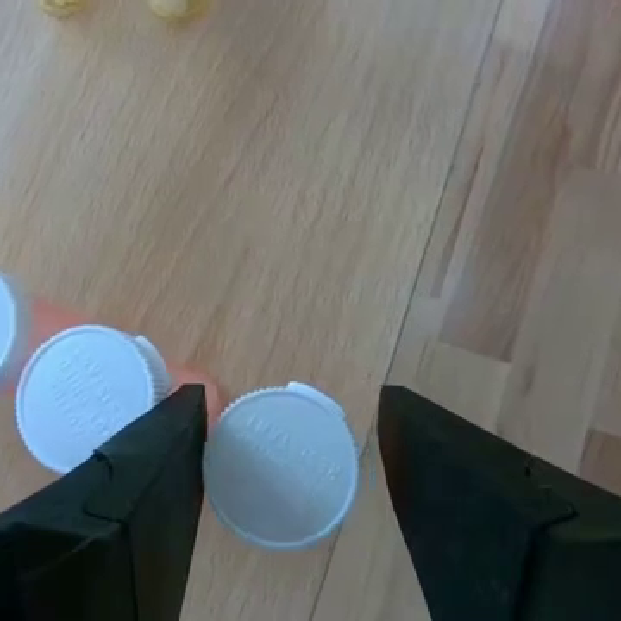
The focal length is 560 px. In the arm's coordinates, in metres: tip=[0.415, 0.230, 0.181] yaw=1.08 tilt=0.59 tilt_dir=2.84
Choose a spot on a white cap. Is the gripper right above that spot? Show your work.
White cap: at (280, 459)
Where the gripper would land: (303, 412)
Offset right in the picture ≈ -0.003 m
Offset up in the picture ≈ -0.009 m
Picture right, in the arm's axes = (cos(yaw), sin(yaw)) = (cos(1.08), sin(1.08)) = (0.471, 0.882)
Picture up, in the arm's axes = (-sin(yaw), cos(yaw)) = (-0.882, 0.471)
Move = offset right · picture right + offset up · picture up = -0.003 · (0.471, 0.882) + (-0.009) · (-0.882, 0.471) = (0.007, -0.007) m
Target = tip + move = (0.415, 0.230) + (0.007, -0.007) = (0.422, 0.223) m
Length of the move = √(0.007² + (-0.007)²) = 0.010 m
Lined up (within 0.02 m)? 0.010 < 0.02, so yes
